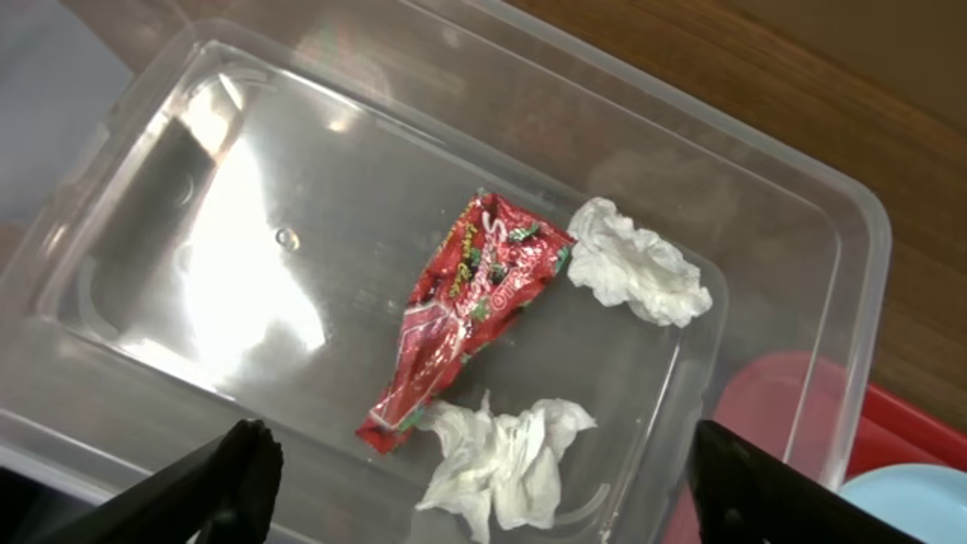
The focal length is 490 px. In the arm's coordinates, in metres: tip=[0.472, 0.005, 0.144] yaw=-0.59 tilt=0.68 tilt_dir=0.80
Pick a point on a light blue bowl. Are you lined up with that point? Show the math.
Light blue bowl: at (911, 493)
Where the gripper would land if lowered vertically: (442, 408)
Gap right in the image ≈ 0.254 m
Gap up in the image ≈ -0.045 m
Image right, in the arm's axes = (cos(yaw), sin(yaw)) = (cos(-0.59), sin(-0.59)) = (0.831, -0.556)
Image up, in the arm's axes = (-sin(yaw), cos(yaw)) = (0.556, 0.831)
Move = gap right · image right + gap up · image up = 0.254 · (0.831, -0.556) + (-0.045) · (0.556, 0.831) = (0.186, -0.179) m
Target = tip + move = (0.472, 0.005) + (0.186, -0.179) = (0.658, -0.174) m
Distance to move = √(0.186² + (-0.179)²) = 0.258 m
Lined up (within 0.02 m)? 0.258 ≥ 0.02, so no
